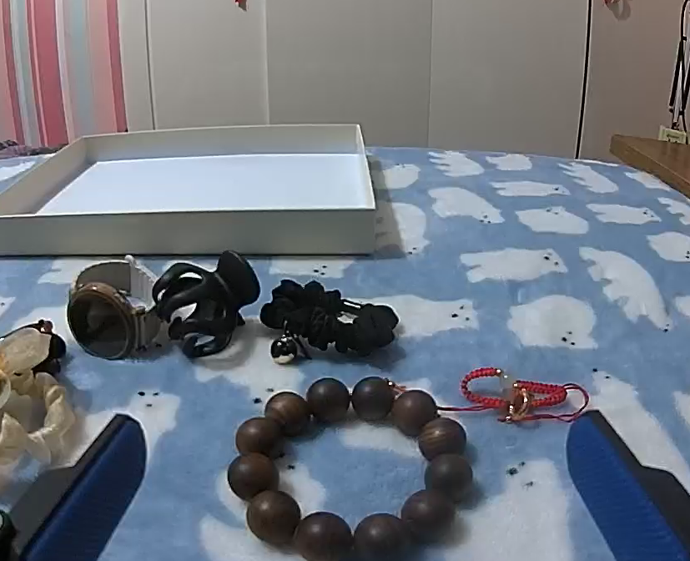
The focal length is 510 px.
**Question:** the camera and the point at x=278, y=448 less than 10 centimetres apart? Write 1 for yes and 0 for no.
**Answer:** 0

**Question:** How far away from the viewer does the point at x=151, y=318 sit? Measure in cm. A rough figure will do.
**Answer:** 26 centimetres

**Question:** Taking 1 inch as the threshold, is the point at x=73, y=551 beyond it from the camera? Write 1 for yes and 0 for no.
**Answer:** 1

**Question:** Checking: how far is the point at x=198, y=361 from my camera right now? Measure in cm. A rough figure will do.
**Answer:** 25 centimetres

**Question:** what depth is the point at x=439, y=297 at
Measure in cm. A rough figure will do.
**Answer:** 31 centimetres

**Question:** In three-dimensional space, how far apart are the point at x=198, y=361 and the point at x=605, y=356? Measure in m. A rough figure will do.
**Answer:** 0.22 metres

